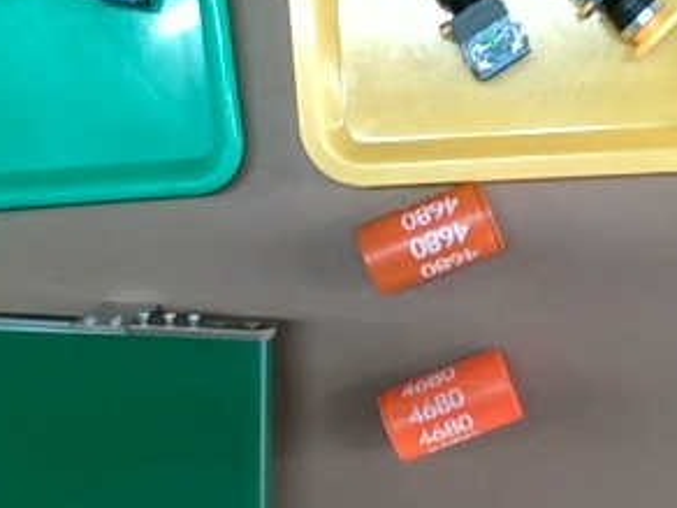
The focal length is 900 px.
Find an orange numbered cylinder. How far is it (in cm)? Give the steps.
Pixel: (467, 397)
Opposite edges: (386, 430), (511, 382)
Size in pixels = √((511 − 386)² + (430 − 382)²) = 134 px
Physical size ≈ 8.2 cm
Distance from the camera = focal length × physical size ÷ size in pixels = 900 × 8.2 ÷ 134 = 55.1 cm
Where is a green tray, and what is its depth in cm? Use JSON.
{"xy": [17, 93], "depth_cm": 54.8}
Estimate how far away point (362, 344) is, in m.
0.58
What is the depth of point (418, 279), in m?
0.54
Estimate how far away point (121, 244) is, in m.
0.57
